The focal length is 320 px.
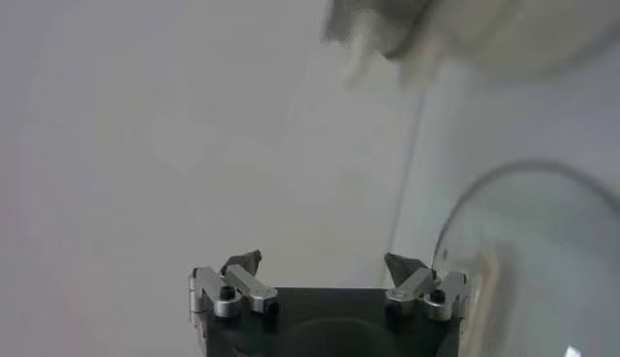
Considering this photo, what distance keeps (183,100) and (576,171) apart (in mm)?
580

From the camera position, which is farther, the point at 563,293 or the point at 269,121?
the point at 269,121

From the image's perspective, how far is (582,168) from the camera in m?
0.253

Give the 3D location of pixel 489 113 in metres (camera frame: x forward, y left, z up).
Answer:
(0.385, -0.217, 0.080)

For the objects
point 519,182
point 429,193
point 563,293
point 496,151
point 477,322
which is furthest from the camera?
point 429,193

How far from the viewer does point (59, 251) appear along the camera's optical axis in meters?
0.614

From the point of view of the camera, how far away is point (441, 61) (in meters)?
0.266

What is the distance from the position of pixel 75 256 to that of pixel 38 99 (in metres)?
0.301

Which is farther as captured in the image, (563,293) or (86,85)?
(86,85)

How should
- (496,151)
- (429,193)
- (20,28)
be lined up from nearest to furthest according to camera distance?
(496,151), (429,193), (20,28)

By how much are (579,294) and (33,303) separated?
86.0cm

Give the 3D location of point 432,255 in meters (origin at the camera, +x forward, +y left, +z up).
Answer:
(0.460, -0.175, -0.109)

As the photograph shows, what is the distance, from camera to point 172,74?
0.582 metres

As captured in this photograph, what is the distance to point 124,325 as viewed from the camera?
0.636 meters

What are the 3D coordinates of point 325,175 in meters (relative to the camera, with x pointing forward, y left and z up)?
(0.613, -0.026, 0.009)

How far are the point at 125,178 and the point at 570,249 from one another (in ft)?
2.177

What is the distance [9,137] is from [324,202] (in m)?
0.595

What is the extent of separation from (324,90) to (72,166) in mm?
495

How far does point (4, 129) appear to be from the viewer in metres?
0.579

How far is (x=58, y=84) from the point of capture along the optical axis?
0.573 meters

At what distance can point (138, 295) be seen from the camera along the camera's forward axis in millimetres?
630

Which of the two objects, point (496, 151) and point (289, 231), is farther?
point (289, 231)

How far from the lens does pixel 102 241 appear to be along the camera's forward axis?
61.4cm
